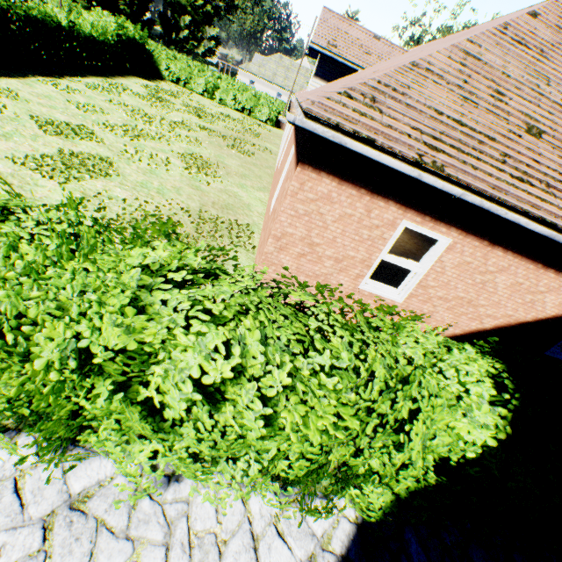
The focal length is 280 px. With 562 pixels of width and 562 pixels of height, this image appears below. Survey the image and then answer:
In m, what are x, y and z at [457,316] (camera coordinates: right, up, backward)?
(3.88, -0.78, -6.16)

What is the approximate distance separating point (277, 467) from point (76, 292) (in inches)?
92.1

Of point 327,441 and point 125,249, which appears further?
point 125,249

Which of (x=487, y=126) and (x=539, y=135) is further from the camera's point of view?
(x=539, y=135)

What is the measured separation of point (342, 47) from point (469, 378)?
15.0 m

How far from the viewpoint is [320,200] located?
4.84 m

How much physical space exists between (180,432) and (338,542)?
2294 millimetres

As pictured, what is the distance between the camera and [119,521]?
2.58 meters

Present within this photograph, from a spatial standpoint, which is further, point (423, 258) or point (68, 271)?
point (423, 258)

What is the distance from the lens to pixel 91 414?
2350 mm

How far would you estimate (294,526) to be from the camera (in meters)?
3.04

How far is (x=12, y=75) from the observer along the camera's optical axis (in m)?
11.5

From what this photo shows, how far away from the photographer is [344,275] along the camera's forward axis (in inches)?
223

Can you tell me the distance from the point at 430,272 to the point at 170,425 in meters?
5.20

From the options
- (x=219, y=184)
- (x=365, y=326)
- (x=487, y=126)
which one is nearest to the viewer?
(x=365, y=326)

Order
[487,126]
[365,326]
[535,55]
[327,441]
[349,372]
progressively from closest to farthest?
[327,441] < [349,372] < [365,326] < [487,126] < [535,55]

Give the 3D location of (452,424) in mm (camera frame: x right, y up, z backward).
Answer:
(1357, -1135, -2221)

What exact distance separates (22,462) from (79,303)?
1447mm

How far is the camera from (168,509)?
2.77 meters

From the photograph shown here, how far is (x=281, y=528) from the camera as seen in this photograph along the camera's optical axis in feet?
9.78

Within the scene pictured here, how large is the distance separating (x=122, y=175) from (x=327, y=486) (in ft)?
29.1

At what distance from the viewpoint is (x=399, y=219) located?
16.3 feet

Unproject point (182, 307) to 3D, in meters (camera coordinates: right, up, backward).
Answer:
(-0.63, -0.17, -1.80)
